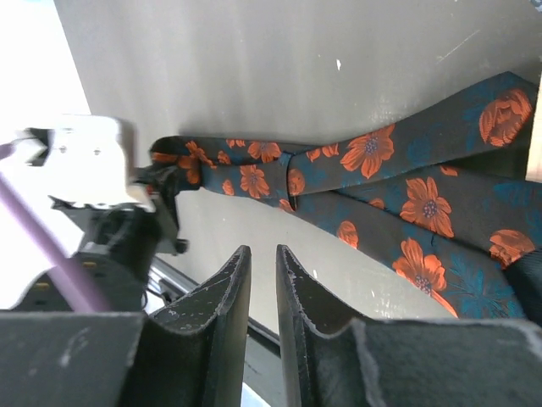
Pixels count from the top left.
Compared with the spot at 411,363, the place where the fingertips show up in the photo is higher.
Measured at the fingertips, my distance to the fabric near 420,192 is 9.7 cm.
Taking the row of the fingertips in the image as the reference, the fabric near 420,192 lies above it.
